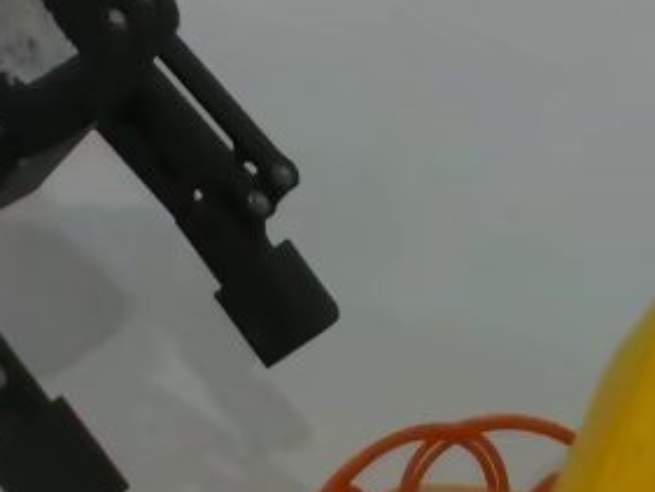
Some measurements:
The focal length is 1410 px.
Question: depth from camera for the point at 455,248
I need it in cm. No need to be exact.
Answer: Roughly 36 centimetres from the viewpoint.

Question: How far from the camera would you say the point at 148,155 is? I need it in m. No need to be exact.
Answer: Maybe 0.24 metres.

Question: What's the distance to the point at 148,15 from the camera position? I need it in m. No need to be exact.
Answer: It's 0.23 metres away.

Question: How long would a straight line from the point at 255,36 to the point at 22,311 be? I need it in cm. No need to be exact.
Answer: ~13 centimetres

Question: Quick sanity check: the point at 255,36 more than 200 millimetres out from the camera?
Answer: yep

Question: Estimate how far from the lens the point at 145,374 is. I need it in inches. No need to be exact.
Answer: About 12 inches.

